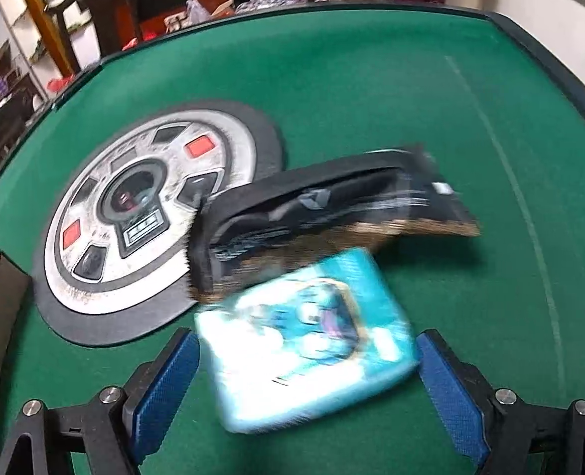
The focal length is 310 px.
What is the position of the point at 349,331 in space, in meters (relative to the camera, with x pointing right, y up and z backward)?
(0.021, -0.034, -0.107)

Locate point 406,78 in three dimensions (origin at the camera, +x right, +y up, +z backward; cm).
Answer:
(9.9, 14.1, -23.3)

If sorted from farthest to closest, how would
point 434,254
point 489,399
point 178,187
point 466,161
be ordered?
point 178,187 > point 466,161 > point 434,254 > point 489,399

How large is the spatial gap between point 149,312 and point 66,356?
2.81 inches

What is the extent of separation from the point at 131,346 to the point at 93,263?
0.07 meters

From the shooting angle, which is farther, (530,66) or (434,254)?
(530,66)

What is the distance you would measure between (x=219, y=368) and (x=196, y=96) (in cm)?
26.1

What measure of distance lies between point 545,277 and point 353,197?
0.11 meters

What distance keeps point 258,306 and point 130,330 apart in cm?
8.1

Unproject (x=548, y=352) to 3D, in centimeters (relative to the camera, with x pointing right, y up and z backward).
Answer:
(11.7, -5.2, -9.8)

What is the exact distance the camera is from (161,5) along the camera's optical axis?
1.58m

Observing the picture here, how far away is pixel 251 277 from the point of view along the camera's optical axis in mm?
125

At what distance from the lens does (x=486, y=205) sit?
14.9 centimetres

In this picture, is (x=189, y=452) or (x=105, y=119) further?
(x=105, y=119)

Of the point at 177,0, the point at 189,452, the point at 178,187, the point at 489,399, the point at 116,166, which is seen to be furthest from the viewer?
the point at 177,0

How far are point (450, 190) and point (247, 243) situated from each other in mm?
94

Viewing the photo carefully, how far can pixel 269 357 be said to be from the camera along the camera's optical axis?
0.11m

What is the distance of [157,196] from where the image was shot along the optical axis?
7.73 inches

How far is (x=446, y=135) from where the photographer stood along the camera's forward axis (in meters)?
0.18

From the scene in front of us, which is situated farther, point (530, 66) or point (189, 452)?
point (530, 66)

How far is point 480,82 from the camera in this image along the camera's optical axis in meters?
0.22

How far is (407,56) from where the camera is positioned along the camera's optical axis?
260 mm

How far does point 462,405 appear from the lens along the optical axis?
0.216 ft
